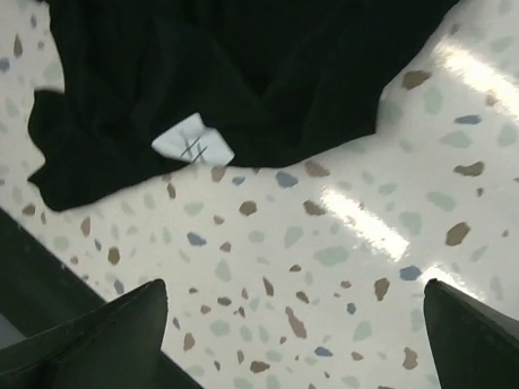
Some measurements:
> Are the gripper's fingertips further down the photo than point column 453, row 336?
No.
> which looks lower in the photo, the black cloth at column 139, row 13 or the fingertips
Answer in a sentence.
In the photo, the fingertips appear lower than the black cloth at column 139, row 13.
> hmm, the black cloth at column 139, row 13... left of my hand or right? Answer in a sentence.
To center on the black cloth, the arm must translate left.
